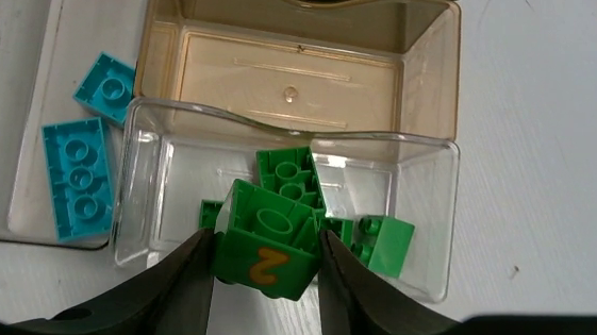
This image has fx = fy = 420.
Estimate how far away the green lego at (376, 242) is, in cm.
24.9
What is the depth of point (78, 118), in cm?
25.2
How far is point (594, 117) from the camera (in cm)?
30.0
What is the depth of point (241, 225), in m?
0.142
